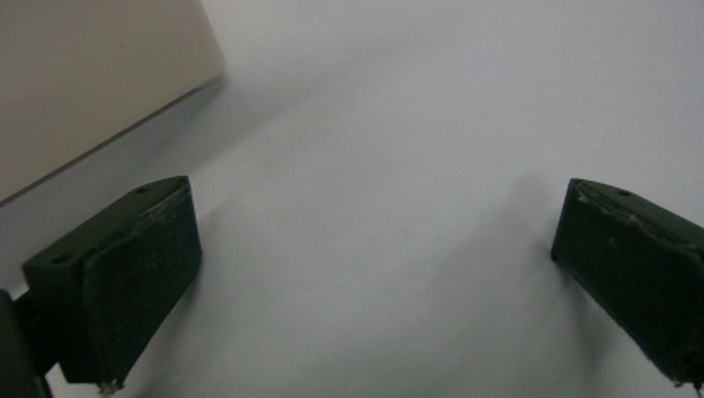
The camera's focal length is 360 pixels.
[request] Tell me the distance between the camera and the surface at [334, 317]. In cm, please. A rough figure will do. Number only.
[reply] 9
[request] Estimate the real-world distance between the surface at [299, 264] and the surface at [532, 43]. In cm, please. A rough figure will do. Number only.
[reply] 11
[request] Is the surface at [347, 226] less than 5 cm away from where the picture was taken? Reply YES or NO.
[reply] NO.
